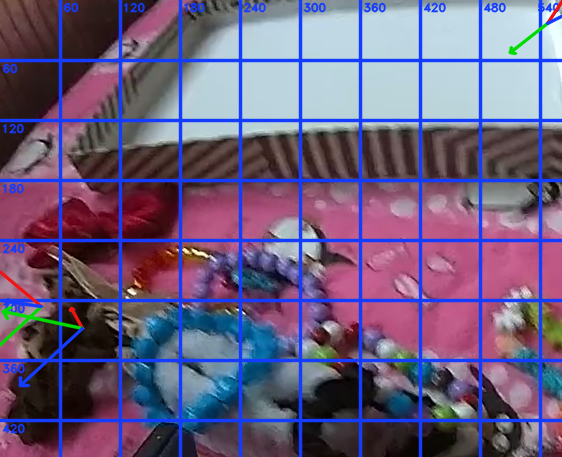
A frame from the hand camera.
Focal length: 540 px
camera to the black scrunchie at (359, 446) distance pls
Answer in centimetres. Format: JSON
{"estimate_cm": 16.7}
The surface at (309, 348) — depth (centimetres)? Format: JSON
{"estimate_cm": 20.8}
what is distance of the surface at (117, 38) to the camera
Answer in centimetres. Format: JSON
{"estimate_cm": 72.6}
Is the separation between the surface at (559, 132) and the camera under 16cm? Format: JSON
{"estimate": false}
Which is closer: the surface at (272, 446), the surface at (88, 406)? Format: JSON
{"estimate": "surface at (272, 446)"}
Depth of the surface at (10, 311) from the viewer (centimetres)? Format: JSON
{"estimate_cm": 32.1}
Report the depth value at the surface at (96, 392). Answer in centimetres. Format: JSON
{"estimate_cm": 25.7}
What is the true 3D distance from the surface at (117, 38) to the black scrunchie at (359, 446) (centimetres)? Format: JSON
{"estimate_cm": 71.1}
